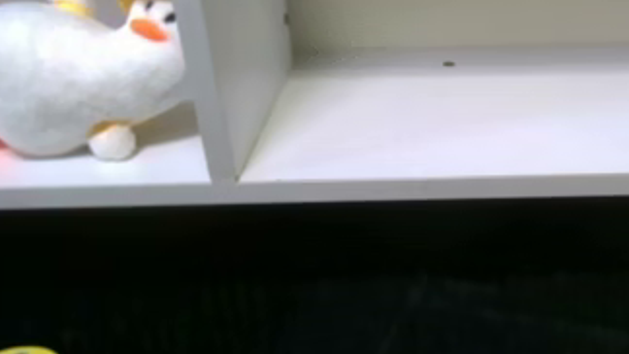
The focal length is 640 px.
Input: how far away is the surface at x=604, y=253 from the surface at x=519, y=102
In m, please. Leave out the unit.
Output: 0.107
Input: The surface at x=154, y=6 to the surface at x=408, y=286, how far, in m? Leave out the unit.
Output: 0.199
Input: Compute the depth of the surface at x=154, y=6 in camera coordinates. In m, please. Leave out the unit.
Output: 0.345
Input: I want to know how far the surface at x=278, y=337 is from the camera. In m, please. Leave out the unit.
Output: 0.342
